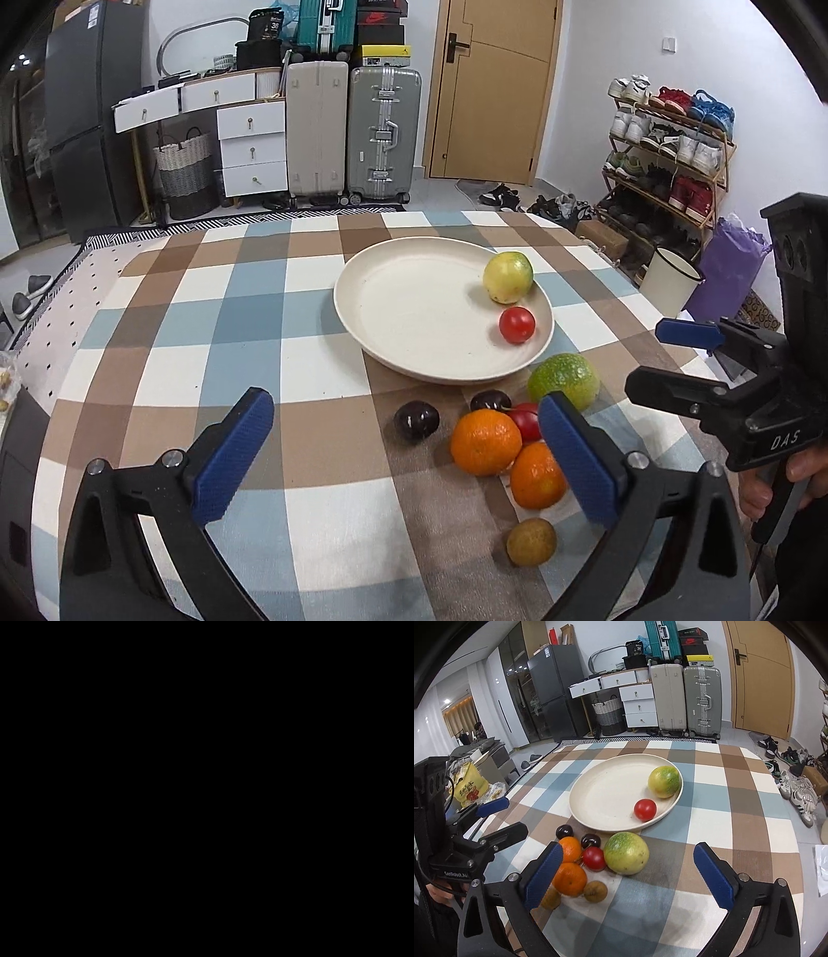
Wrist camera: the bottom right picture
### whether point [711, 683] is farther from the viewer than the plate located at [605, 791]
Yes.

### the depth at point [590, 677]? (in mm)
1607 millimeters.

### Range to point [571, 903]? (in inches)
7.4 inches.

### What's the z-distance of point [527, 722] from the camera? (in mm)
2514 millimeters.

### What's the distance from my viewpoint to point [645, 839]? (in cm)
25.1 centimeters.

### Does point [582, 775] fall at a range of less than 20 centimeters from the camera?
No.

